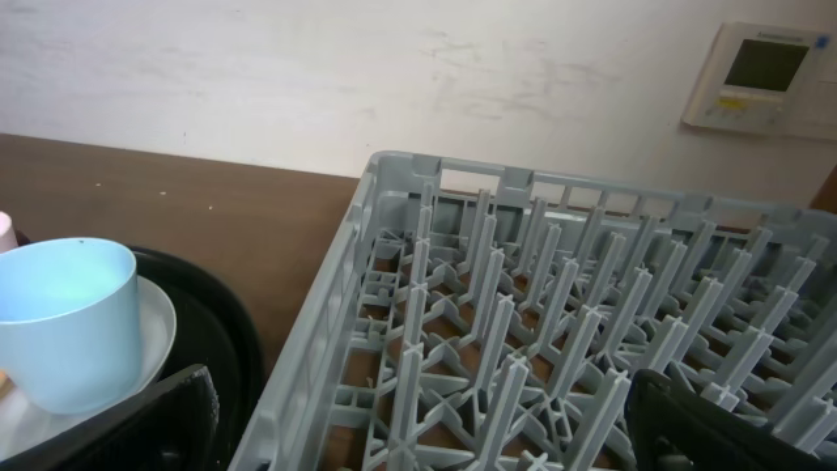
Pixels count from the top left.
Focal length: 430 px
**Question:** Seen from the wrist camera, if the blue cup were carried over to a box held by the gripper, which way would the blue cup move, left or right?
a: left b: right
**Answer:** b

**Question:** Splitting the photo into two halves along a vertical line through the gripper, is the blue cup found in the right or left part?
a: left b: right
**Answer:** a

